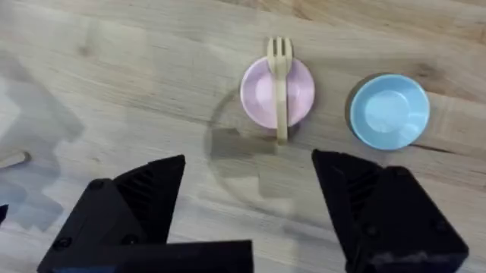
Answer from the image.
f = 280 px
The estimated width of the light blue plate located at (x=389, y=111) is 0.084 meters.
